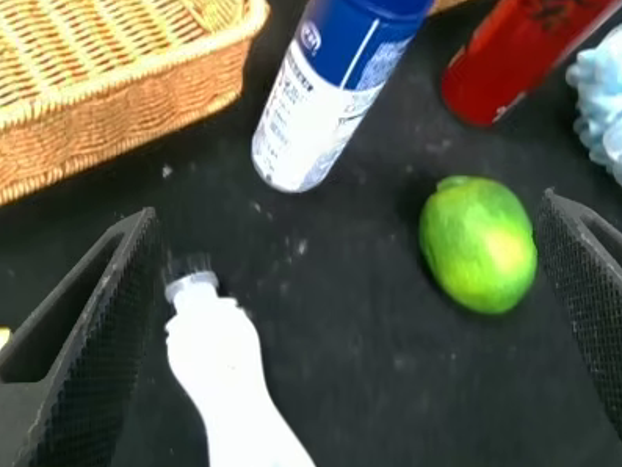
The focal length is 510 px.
Between the surface at column 243, row 36 and the bottle at column 232, row 409, what's closest to the camera?
A: the bottle at column 232, row 409
B: the surface at column 243, row 36
Answer: A
Find the depth of the surface at column 99, row 455.
A: 13 centimetres
B: 20 centimetres
C: 6 centimetres
D: 9 centimetres
Answer: D
Can you tell how far the surface at column 473, row 397 is from the camera?
A: 30 centimetres
B: 10 centimetres
C: 17 centimetres
Answer: A
